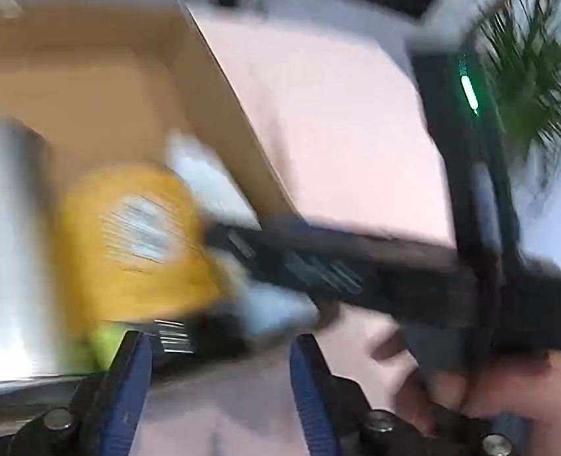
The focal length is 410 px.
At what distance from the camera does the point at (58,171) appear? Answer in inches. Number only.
11.2
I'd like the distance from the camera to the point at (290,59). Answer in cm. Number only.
54.0
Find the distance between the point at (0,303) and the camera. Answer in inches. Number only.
6.0
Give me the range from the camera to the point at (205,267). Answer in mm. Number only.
204
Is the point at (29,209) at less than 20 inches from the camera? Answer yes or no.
Yes.
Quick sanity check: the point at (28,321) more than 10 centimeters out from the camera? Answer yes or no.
Yes.
